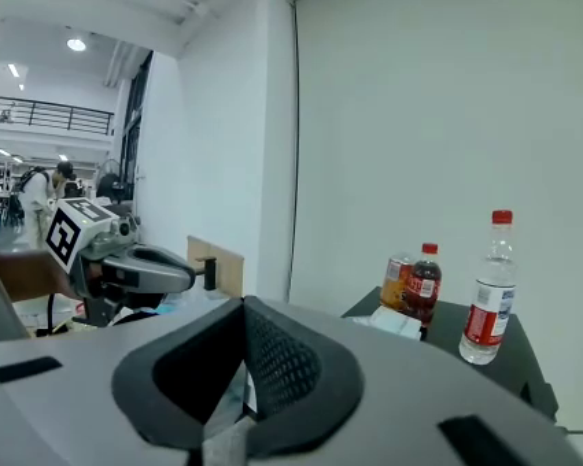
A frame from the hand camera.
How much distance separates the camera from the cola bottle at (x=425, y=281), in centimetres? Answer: I'd estimate 35.4 centimetres.
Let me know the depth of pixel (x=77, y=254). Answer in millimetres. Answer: 166 millimetres.
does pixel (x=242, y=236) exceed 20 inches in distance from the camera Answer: Yes.
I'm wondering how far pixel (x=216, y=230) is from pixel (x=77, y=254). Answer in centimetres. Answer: It comes to 96.3 centimetres.
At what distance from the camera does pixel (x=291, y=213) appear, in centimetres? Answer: About 108.3 centimetres from the camera.
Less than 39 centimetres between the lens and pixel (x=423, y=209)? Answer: No.
